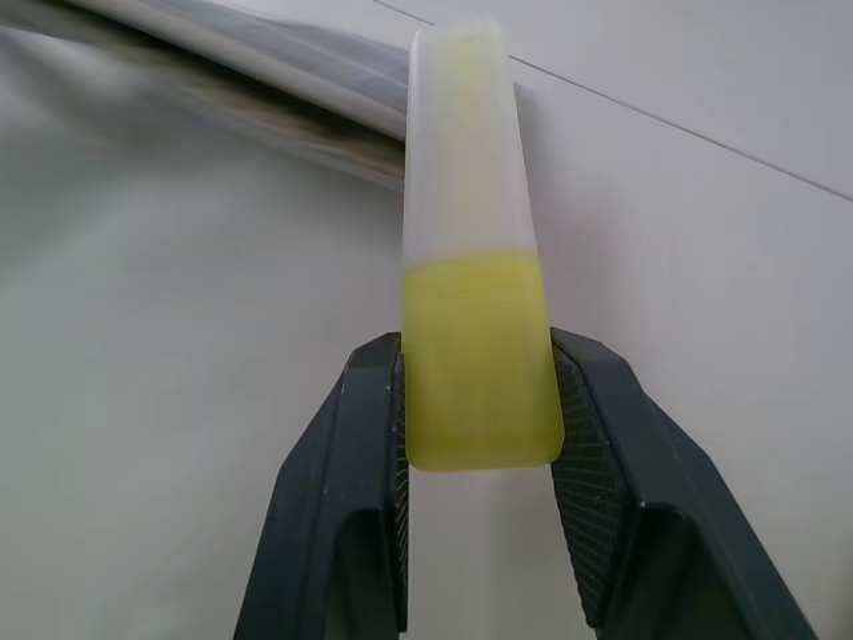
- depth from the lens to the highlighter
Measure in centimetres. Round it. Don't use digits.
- ten centimetres
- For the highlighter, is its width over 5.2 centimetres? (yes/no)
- no
